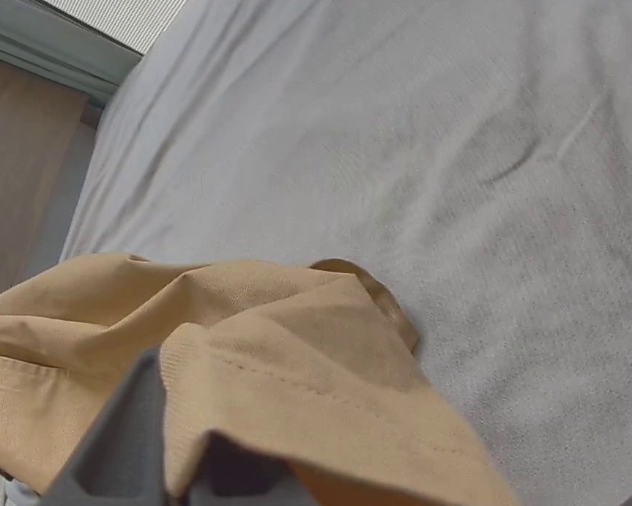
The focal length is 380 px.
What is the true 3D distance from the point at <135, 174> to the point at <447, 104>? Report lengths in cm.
58.9 centimeters

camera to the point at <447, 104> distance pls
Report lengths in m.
0.241 meters

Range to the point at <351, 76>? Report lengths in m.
0.312 meters

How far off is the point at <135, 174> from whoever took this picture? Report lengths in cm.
64.8 centimeters

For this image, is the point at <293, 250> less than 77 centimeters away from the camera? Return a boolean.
true

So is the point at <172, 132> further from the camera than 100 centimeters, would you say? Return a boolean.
false

